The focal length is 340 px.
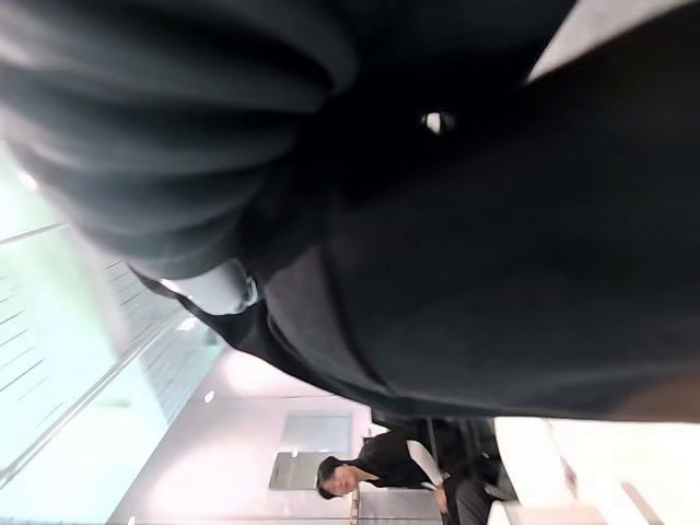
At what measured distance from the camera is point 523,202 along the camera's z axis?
7.4 centimetres

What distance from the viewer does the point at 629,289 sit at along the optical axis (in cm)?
7.0

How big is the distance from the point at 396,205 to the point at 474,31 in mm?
36

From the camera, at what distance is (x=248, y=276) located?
0.108 metres

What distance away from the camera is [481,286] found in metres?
0.080

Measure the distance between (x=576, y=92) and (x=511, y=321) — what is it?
49 millimetres

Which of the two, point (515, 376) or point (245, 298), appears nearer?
point (515, 376)

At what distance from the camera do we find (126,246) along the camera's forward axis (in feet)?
0.250

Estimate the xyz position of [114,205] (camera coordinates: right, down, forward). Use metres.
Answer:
(-0.041, -0.014, 0.064)

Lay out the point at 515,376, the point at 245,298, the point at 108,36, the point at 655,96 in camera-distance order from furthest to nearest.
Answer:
1. the point at 245,298
2. the point at 515,376
3. the point at 655,96
4. the point at 108,36

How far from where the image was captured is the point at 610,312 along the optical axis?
0.072 meters

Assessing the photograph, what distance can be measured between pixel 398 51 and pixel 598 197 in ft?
0.168

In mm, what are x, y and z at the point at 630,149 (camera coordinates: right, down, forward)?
(57, -25, 66)

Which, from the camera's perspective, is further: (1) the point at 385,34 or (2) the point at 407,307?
(2) the point at 407,307

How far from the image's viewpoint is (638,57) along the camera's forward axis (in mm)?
64

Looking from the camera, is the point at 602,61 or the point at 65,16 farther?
the point at 602,61

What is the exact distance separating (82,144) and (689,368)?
0.409ft

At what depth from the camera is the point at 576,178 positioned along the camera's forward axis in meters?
0.070

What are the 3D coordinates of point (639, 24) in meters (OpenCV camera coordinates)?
(0.060, -0.050, 0.066)

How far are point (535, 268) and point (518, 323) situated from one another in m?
0.013

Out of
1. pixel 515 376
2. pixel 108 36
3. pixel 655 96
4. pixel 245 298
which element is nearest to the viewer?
pixel 108 36

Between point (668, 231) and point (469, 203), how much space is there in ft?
0.120

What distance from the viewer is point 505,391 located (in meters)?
0.091
